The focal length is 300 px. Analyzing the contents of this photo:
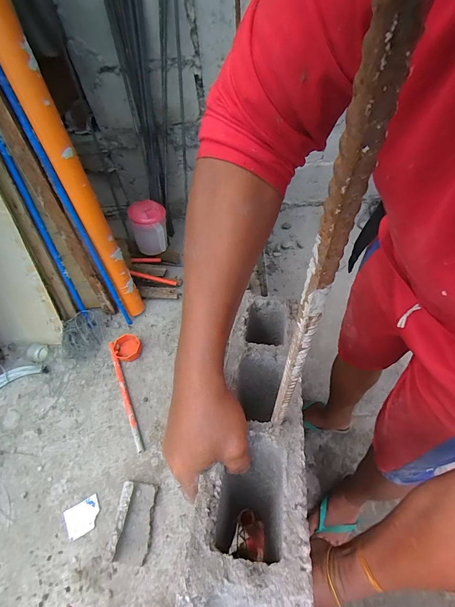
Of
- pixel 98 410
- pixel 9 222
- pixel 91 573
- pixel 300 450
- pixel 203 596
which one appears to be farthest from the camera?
pixel 98 410

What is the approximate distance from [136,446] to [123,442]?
5.2 centimetres

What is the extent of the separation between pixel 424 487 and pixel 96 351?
4.022 ft

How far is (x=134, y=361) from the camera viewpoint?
1.23 metres

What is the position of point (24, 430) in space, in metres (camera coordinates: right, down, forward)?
(-0.755, 0.474, 1.099)

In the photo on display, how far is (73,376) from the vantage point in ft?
3.97

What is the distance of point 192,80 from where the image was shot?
1176 millimetres

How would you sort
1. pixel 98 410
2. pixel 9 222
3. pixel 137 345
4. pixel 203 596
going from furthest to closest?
pixel 137 345 > pixel 98 410 > pixel 9 222 > pixel 203 596

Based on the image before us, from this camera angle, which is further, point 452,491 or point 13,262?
point 13,262

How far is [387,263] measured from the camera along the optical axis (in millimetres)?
503

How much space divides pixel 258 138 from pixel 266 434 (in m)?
0.27

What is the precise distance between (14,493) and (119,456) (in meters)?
0.35

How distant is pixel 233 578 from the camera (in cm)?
21.2

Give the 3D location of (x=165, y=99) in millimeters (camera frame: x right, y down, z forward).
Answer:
(-256, -835, 1229)

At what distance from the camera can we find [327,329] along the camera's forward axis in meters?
1.23

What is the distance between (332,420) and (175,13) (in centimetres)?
143.2

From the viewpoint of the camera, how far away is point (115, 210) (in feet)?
5.62

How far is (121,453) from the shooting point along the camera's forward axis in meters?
1.03

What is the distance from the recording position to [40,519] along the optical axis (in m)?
0.93

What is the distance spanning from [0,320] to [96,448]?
0.67 m

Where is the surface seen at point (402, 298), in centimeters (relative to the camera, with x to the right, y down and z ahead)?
(29.4, -0.8, 50.1)

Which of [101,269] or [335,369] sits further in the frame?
[101,269]

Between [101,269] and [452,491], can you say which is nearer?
[452,491]
